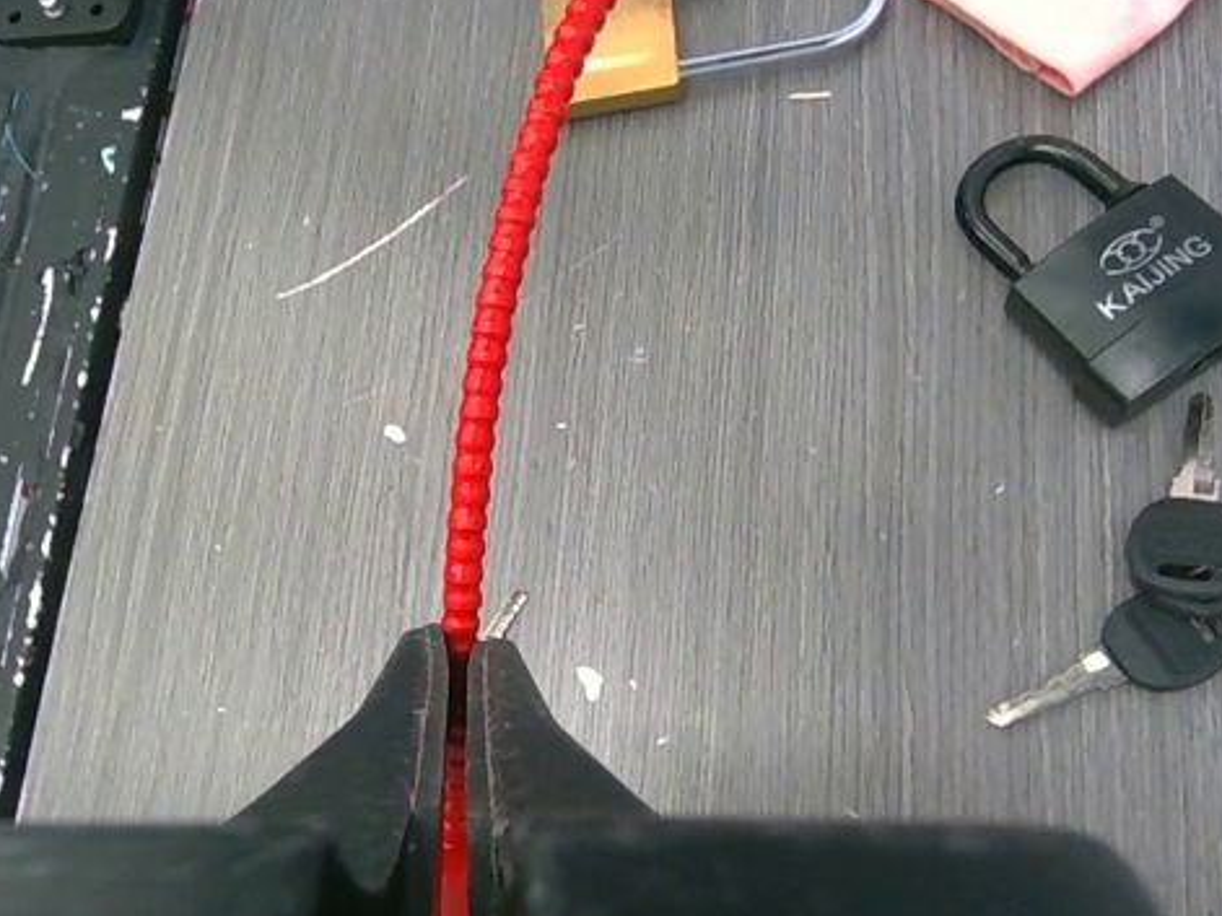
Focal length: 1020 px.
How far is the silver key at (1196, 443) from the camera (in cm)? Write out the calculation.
Real size: about 2.9 cm
Endpoints: (1196, 395), (1196, 496)
Size in the image = 496 - 395 = 101 px
Depth = focal length * real size / size in the image = 1020 * 2.9 / 101 = 29.3 cm
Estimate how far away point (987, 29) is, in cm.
31.8
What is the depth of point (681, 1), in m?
0.358
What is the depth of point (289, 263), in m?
0.373
